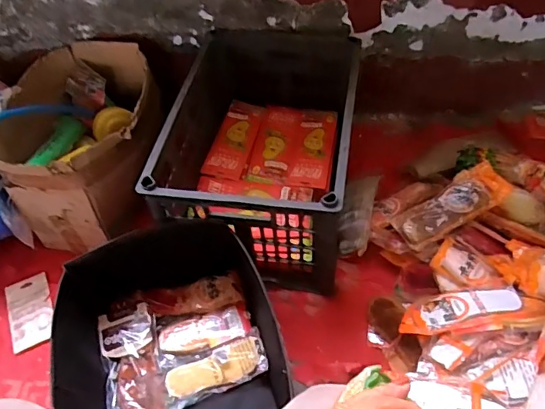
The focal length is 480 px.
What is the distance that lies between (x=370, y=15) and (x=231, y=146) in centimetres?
42.8

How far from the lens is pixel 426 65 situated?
1.199 meters

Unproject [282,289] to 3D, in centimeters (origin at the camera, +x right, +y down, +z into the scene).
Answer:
(2.1, 17.3, 98.4)

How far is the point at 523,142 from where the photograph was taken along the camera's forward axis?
1.240 meters

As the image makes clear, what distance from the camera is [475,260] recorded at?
0.901 m

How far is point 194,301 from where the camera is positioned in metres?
0.922

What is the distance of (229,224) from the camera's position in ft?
2.693

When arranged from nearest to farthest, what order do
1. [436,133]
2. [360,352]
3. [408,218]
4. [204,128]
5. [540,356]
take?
1. [540,356]
2. [360,352]
3. [408,218]
4. [204,128]
5. [436,133]

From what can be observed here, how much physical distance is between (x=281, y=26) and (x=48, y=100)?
53.9cm

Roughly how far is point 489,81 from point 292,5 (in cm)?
56.3

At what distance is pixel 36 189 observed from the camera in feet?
2.982

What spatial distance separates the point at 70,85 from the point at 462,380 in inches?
39.10

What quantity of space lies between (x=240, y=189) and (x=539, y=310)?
60.7 cm

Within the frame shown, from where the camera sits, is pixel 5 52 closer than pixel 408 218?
No

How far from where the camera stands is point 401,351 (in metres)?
0.850

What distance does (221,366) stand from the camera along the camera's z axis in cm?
83.2

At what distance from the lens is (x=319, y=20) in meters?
1.082

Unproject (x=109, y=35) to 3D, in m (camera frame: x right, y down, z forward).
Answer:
(-0.366, -0.378, 1.075)

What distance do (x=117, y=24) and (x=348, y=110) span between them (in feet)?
1.808

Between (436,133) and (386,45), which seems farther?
(436,133)

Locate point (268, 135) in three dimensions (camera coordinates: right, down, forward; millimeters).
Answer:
(-10, -162, 1129)

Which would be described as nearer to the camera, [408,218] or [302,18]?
[408,218]

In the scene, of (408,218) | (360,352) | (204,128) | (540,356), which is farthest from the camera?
(204,128)
